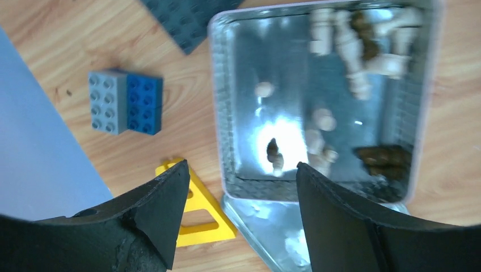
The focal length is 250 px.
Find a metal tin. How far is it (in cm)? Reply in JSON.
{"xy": [259, 36], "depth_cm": 24.1}
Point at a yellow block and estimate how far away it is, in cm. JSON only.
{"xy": [219, 230], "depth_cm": 32.1}
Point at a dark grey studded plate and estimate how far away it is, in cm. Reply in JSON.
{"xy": [184, 16], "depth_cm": 23.8}
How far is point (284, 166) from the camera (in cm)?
27.7
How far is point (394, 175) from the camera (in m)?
0.239
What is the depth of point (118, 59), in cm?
27.6
